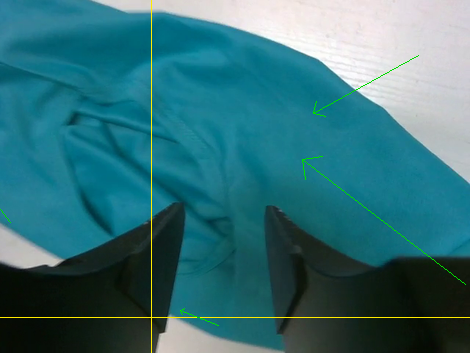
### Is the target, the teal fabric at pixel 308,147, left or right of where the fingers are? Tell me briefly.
For the teal fabric at pixel 308,147, it's right.

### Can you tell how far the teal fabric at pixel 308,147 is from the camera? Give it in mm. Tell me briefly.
Roughly 209 millimetres from the viewpoint.

